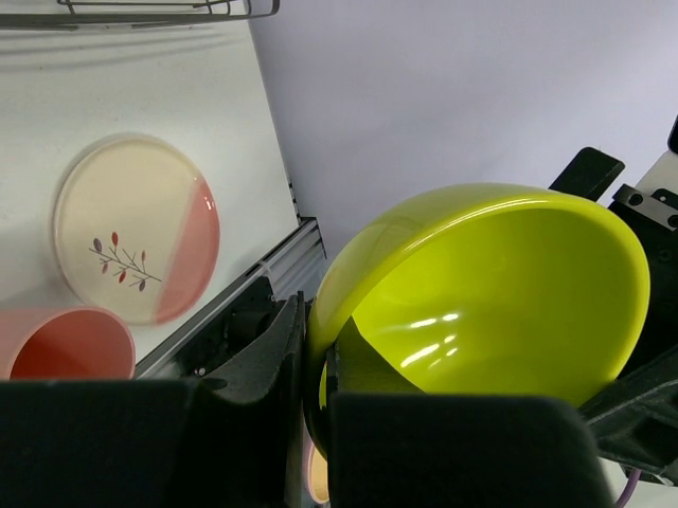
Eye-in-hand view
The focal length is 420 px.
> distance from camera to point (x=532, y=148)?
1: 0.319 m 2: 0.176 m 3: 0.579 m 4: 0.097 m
3: 0.579 m
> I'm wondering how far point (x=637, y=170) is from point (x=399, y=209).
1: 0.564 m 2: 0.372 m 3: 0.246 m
1: 0.564 m
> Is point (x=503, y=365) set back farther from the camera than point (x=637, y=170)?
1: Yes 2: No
2: No
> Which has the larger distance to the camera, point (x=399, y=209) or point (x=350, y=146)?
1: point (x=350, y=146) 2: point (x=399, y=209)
1: point (x=350, y=146)
